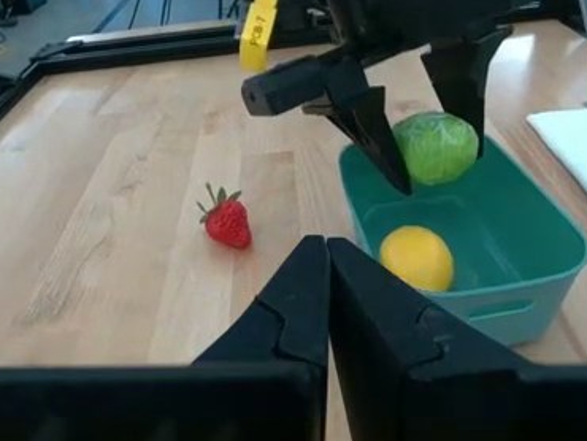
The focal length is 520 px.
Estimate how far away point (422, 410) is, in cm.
5.4
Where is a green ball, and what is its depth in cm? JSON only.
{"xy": [435, 137], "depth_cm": 29.0}
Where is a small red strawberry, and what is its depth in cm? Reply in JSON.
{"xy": [224, 219], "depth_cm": 36.5}
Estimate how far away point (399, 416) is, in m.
0.06
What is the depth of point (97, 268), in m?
0.37
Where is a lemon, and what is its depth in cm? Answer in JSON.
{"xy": [414, 256], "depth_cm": 28.4}
